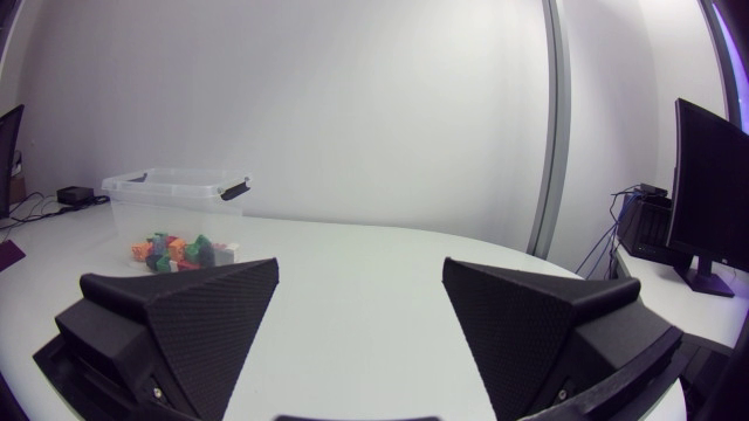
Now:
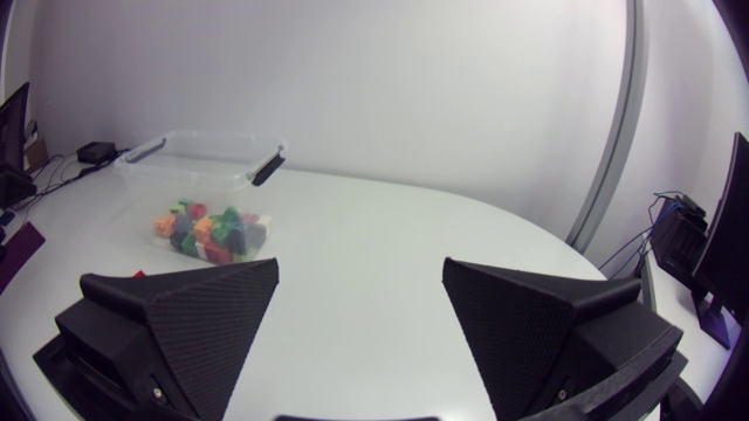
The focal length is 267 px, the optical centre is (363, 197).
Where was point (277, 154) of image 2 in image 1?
[244, 183]
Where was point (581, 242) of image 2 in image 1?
[540, 250]
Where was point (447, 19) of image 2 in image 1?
[387, 68]
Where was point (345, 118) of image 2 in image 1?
[304, 165]
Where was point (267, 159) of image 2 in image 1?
[235, 184]
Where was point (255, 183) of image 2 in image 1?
[224, 197]
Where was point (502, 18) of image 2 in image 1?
[436, 60]
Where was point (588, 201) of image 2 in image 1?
[539, 207]
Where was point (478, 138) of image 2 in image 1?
[426, 172]
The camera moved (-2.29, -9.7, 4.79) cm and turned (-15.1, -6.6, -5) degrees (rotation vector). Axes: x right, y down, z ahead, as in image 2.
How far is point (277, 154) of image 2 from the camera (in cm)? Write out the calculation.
In image 1: (244, 183)
Lens distortion: too large to triangulate
Depth by eye ≈ 40.2 cm
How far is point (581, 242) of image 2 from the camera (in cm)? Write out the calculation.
In image 1: (540, 250)
Lens distortion: too large to triangulate
Depth by eye ≈ 53.2 cm
